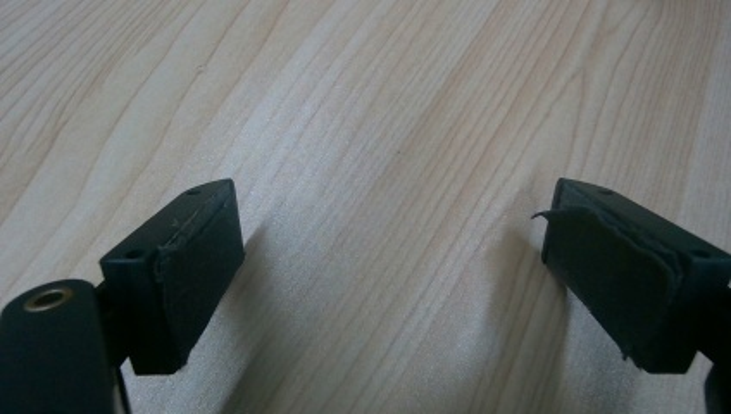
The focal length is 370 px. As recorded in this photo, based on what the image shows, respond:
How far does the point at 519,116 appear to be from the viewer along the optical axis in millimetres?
117

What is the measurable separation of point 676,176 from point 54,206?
0.18 m

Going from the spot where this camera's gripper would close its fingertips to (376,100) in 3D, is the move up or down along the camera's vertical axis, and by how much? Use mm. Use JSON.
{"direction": "up", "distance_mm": 40}

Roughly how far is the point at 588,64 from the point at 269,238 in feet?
0.39

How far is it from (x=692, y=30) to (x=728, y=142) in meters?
0.05

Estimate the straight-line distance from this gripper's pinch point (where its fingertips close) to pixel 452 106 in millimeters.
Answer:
43

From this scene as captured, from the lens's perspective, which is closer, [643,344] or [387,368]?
[643,344]

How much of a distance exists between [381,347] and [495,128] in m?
0.07

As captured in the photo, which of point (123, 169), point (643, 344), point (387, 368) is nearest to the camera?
point (643, 344)

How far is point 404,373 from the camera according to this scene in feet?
0.28

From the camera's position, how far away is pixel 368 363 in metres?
0.09

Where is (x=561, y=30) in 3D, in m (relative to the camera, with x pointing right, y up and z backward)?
(0.071, 0.063, -0.133)

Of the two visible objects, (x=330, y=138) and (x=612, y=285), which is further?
(x=330, y=138)

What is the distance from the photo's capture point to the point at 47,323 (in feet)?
0.17

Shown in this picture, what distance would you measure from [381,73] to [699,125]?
101 millimetres

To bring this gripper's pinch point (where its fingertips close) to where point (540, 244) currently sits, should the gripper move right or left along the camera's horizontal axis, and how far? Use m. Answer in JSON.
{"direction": "right", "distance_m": 0.037}

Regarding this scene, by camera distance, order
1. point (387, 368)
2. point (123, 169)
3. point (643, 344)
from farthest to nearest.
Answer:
point (123, 169) > point (387, 368) > point (643, 344)

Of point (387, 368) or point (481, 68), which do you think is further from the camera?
point (481, 68)

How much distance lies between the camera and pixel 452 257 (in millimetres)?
98

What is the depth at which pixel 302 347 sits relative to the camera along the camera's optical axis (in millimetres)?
89

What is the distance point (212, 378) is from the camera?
8.7cm

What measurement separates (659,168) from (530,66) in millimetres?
50

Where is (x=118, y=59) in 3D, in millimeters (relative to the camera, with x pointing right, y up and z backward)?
(-85, 51, -128)

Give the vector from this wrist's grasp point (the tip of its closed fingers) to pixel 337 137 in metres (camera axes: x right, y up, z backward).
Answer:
(-0.019, 0.028, -0.002)

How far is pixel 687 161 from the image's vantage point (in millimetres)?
111

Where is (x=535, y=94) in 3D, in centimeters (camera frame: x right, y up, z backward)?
(5.6, 3.6, -12.0)

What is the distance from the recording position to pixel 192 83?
12.4 centimetres
